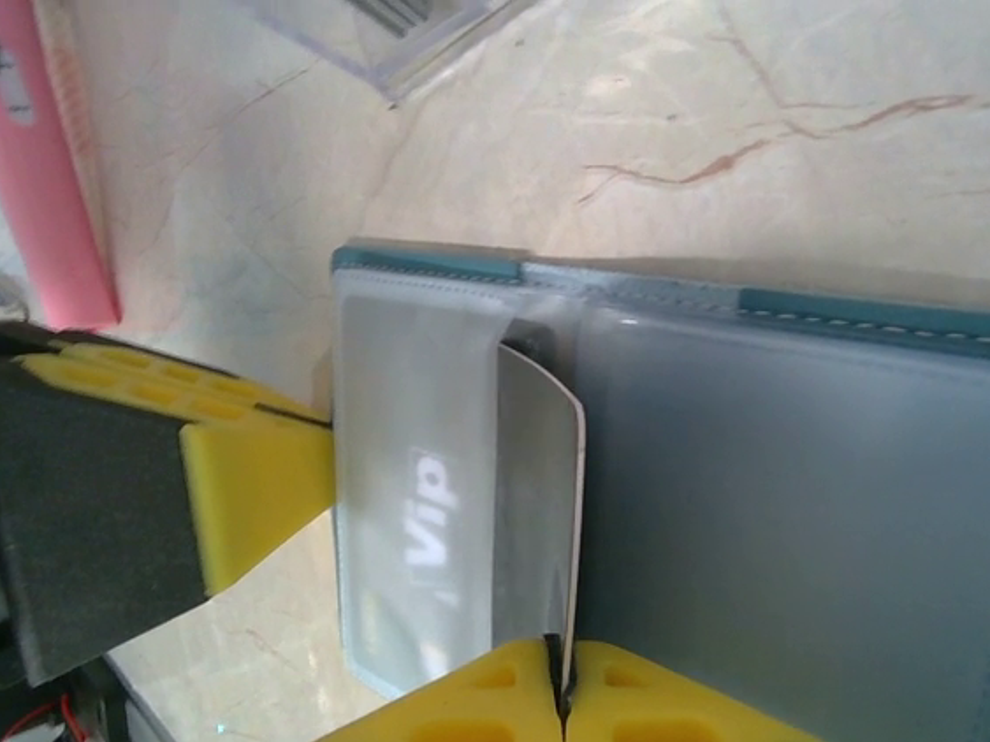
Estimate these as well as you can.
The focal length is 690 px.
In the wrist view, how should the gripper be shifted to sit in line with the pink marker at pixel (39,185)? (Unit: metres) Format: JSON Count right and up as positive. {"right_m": -0.186, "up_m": 0.040}
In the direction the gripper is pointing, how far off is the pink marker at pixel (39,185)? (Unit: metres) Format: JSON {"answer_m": 0.188}
